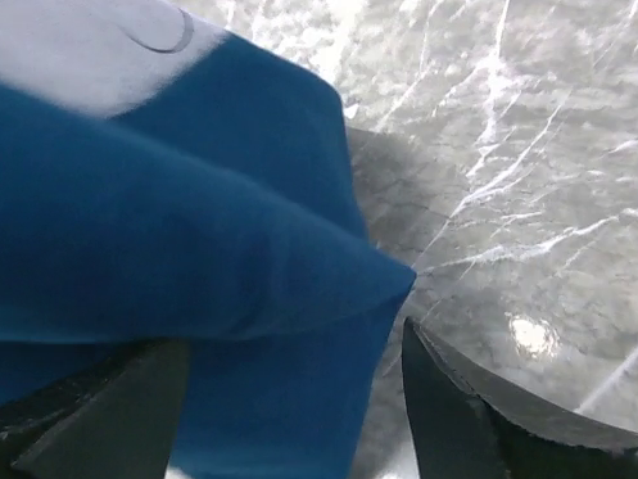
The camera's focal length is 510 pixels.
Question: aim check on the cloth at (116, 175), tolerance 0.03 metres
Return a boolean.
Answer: false

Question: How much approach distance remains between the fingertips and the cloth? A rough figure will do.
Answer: 0.01 metres

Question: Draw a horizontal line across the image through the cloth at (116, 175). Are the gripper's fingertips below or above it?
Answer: below

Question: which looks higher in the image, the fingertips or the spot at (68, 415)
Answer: the fingertips

